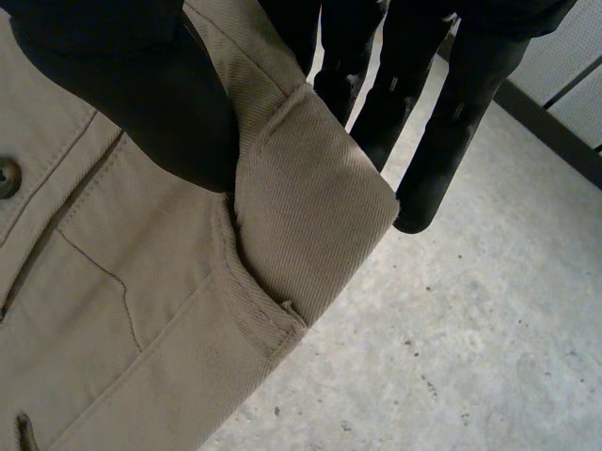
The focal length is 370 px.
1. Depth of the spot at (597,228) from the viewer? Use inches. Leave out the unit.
41.1
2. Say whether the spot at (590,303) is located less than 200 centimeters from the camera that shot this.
yes
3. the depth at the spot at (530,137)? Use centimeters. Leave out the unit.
117.5
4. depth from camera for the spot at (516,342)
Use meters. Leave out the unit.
0.738
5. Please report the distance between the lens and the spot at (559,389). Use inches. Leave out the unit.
28.1
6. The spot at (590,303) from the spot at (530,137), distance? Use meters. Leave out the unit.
0.560
